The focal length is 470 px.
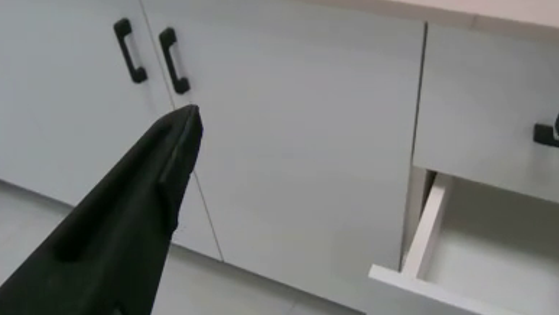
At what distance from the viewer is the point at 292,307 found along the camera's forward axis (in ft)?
3.249

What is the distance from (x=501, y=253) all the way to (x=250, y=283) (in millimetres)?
551

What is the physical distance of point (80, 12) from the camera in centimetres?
69.3

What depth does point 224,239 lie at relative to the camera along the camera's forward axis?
3.030 ft

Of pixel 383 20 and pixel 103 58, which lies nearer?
pixel 383 20

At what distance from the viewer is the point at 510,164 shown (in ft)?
1.702

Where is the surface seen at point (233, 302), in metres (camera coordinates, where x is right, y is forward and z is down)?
(-0.093, 1.017, 0.303)

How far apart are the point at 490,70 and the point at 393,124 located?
0.139 metres

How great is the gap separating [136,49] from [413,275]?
478mm

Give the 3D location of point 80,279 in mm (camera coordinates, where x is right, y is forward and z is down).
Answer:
(-31, 80, 19)

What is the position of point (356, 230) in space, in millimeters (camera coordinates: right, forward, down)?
(119, 724, 113)

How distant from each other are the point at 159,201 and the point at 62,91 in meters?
0.819

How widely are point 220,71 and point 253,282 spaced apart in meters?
0.551

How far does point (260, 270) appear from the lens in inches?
37.00

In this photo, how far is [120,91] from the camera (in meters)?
0.771

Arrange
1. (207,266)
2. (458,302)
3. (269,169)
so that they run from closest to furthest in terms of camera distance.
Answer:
(458,302) < (269,169) < (207,266)

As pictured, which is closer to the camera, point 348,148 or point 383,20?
point 383,20

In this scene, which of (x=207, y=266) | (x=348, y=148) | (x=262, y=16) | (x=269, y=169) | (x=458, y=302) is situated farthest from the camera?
(x=207, y=266)

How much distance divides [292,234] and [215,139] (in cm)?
21.0

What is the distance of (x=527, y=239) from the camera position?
0.679 meters

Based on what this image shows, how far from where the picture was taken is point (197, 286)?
105.4 cm

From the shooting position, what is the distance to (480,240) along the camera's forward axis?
686 mm

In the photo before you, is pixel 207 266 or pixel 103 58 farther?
pixel 207 266
